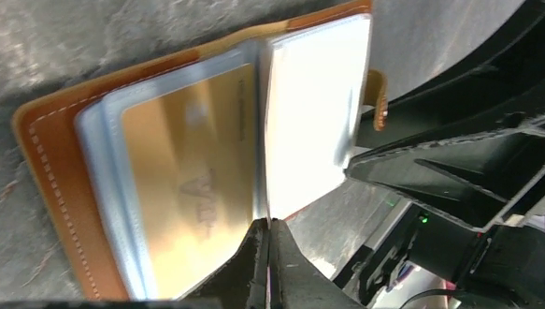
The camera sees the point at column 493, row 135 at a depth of 18 cm.
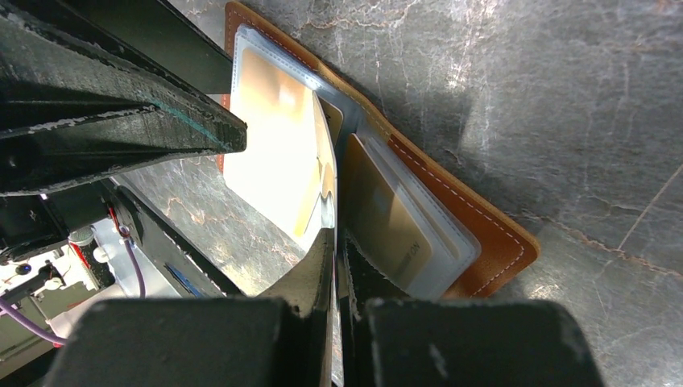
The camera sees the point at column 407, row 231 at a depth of 12 cm.
